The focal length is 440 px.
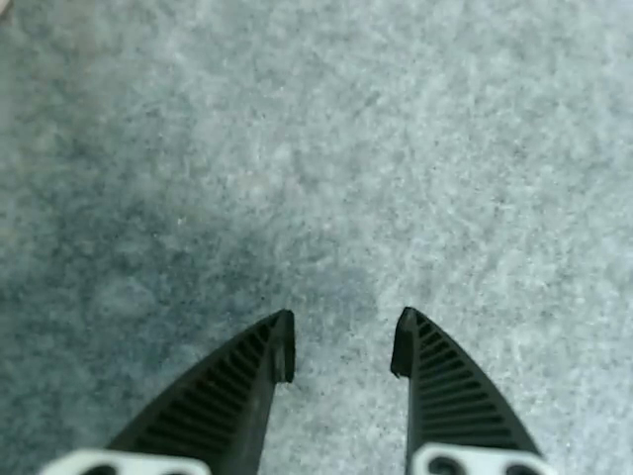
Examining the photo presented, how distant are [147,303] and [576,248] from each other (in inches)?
5.49

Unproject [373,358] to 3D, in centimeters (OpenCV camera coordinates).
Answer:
(1.4, 3.7, 13.8)

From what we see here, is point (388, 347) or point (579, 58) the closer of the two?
point (388, 347)

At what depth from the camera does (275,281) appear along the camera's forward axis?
13.6cm

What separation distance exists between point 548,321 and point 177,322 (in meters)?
0.118

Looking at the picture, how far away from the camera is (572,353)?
0.147 meters

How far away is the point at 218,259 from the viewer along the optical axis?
0.134 meters

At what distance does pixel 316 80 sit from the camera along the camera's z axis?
0.144m

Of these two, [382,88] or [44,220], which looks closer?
[44,220]

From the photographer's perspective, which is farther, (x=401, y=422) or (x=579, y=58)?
(x=579, y=58)

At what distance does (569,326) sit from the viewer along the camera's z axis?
149 millimetres

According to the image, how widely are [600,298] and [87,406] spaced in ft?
0.537

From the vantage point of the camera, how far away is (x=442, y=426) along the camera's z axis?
0.275ft

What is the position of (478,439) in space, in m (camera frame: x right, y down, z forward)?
(0.027, 0.036, 0.080)

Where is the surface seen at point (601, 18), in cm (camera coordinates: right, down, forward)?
(10.2, -8.2, 16.6)

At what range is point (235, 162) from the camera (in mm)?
137

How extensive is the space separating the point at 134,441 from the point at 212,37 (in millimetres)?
118

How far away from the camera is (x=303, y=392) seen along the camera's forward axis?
0.134 meters

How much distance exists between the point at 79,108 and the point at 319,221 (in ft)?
0.258

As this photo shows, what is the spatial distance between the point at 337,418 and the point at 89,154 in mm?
107

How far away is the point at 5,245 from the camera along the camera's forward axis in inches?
4.91
